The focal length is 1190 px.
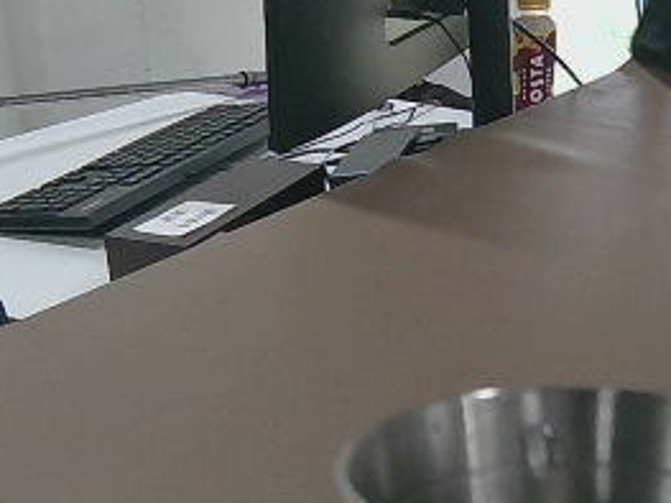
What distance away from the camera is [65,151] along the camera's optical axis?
1.468 meters

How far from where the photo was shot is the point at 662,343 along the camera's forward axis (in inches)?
26.06

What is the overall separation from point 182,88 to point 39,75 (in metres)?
1.006

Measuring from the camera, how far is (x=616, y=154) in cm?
99.9

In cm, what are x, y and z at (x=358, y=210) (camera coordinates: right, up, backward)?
(1.8, 3.1, -90.3)

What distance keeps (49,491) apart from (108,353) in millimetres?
143

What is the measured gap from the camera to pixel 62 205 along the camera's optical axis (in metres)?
1.194

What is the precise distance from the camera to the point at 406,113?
1459 millimetres

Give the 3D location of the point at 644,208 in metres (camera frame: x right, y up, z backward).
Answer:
(0.232, 0.033, -0.873)

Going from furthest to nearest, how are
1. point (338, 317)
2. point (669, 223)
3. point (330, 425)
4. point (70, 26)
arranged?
point (70, 26)
point (669, 223)
point (338, 317)
point (330, 425)

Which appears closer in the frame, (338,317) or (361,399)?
(361,399)

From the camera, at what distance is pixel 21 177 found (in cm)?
138.5

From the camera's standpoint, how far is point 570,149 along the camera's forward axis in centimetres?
102.2

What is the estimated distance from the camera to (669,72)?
16.4 centimetres

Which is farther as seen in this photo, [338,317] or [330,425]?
[338,317]

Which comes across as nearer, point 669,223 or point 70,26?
point 669,223

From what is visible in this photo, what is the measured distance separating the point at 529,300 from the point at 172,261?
0.827 feet

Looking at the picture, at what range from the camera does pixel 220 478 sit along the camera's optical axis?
1.856 ft

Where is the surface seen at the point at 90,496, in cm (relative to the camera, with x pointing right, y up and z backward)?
(-11.1, -11.2, -56.1)

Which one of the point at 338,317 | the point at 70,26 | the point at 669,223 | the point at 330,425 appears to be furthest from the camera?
the point at 70,26

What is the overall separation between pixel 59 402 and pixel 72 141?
912 mm

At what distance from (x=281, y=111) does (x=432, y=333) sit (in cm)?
30.9

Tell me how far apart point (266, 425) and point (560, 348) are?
17.3cm
